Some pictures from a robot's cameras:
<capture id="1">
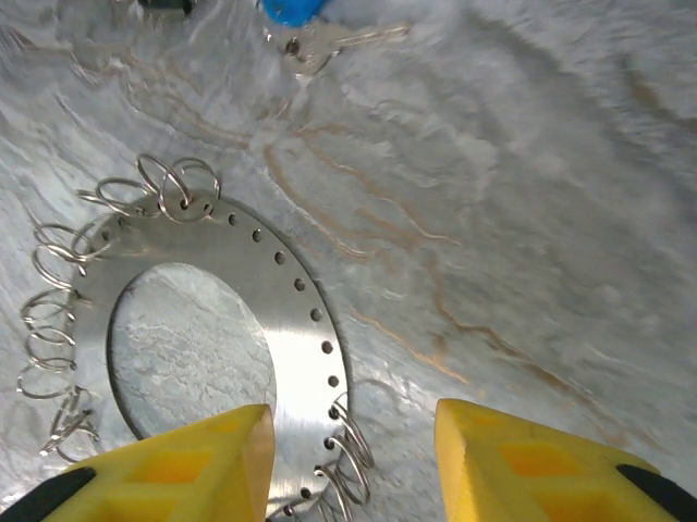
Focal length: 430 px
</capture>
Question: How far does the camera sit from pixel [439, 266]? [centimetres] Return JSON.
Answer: {"result_cm": 12.6}

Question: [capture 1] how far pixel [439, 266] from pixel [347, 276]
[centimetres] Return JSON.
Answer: {"result_cm": 3.0}

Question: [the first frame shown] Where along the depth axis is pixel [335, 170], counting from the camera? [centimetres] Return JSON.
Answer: {"result_cm": 13.5}

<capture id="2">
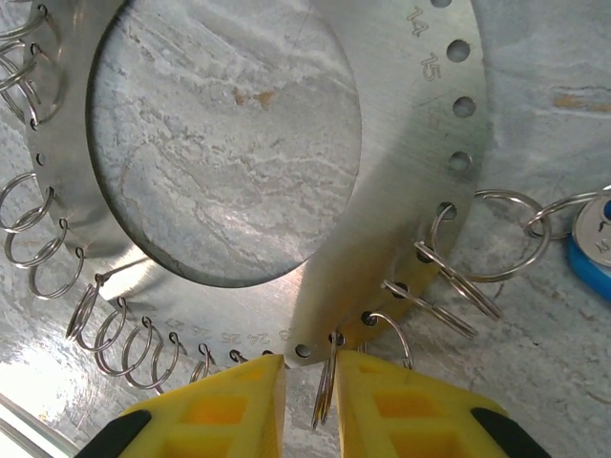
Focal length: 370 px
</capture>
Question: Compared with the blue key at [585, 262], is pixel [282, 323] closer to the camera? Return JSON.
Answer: {"result": false}

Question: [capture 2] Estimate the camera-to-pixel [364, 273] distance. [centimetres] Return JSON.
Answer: {"result_cm": 9.7}

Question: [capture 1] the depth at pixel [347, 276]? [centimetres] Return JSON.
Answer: {"result_cm": 13.8}

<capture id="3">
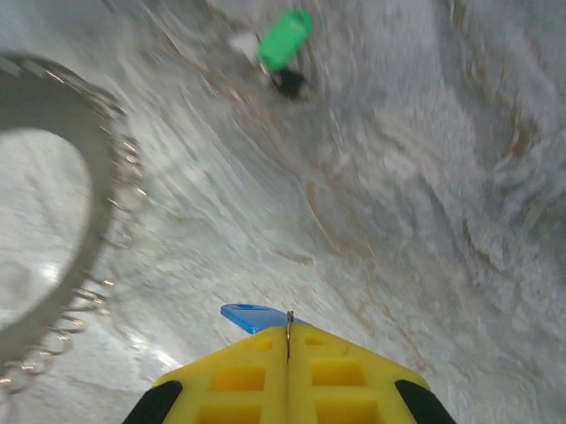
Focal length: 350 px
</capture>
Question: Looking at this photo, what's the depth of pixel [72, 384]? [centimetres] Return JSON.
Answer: {"result_cm": 20.8}

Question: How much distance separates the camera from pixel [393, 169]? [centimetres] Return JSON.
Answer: {"result_cm": 22.8}

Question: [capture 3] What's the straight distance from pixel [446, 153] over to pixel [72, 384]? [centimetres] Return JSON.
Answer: {"result_cm": 27.8}

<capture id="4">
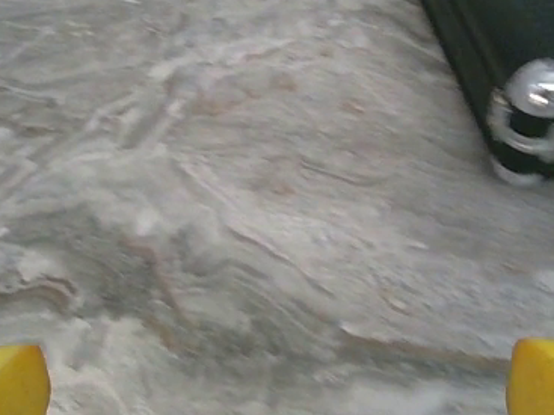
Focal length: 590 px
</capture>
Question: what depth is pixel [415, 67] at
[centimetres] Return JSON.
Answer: {"result_cm": 32.2}

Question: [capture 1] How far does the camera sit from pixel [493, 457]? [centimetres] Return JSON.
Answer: {"result_cm": 6.6}

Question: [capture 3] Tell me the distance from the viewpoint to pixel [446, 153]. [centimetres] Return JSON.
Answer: {"result_cm": 23.0}

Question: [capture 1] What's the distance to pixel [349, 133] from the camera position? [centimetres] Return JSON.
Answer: {"result_cm": 13.2}

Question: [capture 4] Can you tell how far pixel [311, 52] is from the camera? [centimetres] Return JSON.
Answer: {"result_cm": 33.9}

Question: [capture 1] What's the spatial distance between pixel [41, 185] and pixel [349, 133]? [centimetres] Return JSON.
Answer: {"result_cm": 15.3}

